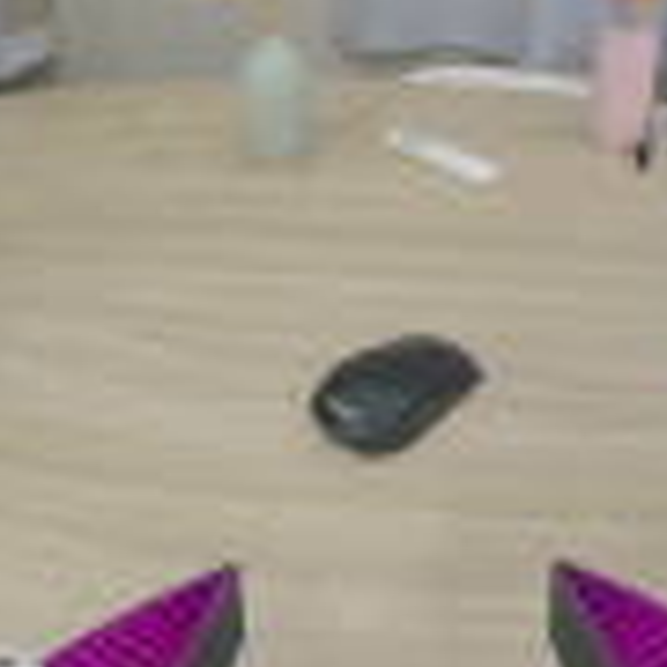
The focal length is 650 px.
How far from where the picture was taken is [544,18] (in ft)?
3.35

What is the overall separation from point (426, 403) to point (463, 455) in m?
0.04

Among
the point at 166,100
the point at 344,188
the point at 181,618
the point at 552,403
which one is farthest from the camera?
the point at 166,100

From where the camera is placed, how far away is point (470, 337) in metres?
0.43

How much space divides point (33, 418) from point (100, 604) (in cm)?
14.8

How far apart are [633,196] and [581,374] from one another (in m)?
0.29

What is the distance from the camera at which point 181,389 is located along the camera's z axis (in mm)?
407

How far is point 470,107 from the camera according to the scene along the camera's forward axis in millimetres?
785

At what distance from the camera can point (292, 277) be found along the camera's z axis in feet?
1.63

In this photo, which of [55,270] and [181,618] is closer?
[181,618]

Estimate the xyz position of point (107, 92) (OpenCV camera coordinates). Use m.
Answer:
(-0.355, -0.367, 0.910)

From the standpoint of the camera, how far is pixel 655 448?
0.35 m

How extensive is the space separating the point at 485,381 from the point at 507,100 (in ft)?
1.82

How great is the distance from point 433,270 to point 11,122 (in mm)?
712

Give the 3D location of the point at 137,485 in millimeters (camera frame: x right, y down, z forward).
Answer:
(-112, 84, 347)

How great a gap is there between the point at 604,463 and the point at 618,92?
1.540 ft

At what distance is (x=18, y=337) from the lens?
45.4 cm

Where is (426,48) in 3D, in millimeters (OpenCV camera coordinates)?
(177, -577, 1213)

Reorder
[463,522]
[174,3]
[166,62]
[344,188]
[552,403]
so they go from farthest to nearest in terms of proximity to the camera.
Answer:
[166,62] > [174,3] > [344,188] > [552,403] > [463,522]

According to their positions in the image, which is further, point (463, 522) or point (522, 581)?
point (463, 522)

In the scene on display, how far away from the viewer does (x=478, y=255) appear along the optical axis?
1.683 feet

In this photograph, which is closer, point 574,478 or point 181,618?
point 181,618

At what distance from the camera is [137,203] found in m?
0.61
